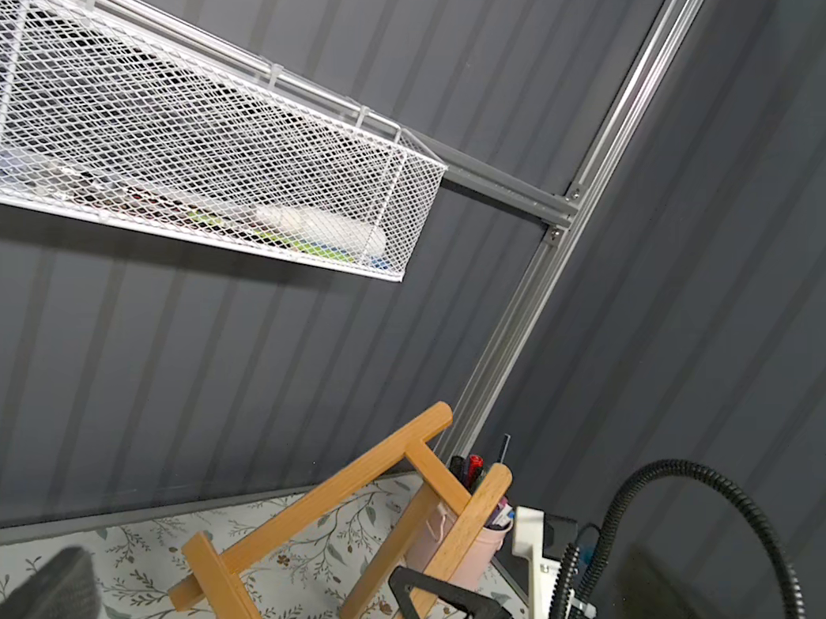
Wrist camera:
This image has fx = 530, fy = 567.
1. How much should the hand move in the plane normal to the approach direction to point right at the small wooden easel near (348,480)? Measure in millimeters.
It's 2 millimeters left and 256 millimeters down in the gripper's frame.
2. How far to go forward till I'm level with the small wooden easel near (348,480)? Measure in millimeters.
258 millimeters from the fingertips.
